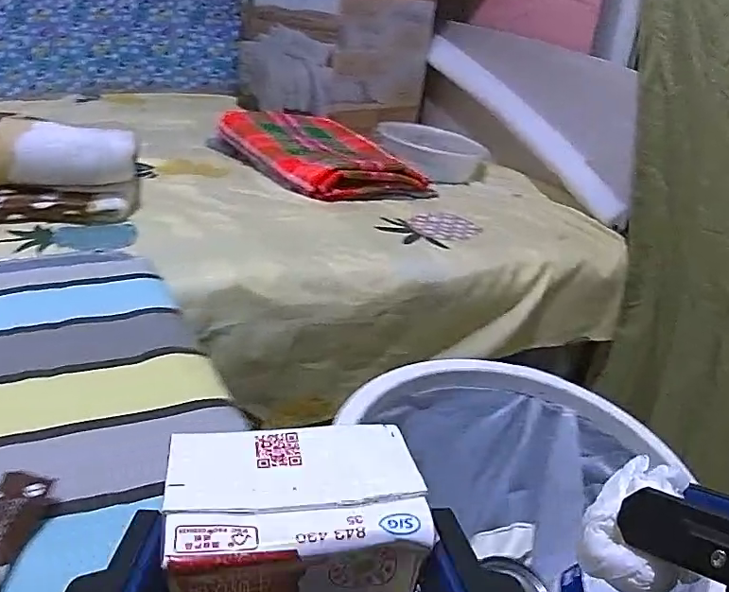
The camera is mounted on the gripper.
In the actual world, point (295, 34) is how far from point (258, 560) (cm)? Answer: Just about 130.2 cm.
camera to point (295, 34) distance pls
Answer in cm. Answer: That's 121.8 cm.
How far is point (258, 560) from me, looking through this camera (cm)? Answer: It's about 9.0 cm away.
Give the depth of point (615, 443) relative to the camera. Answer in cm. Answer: Close to 36.8 cm.
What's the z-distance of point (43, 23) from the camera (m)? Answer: Roughly 1.109 m.
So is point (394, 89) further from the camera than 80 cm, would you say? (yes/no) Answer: Yes.
